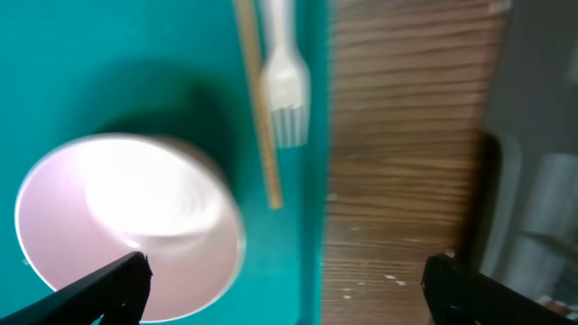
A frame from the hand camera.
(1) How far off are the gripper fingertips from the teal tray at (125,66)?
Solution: 15.2 centimeters
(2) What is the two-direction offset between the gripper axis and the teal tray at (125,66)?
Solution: left 9.5 centimeters; up 5.1 centimeters
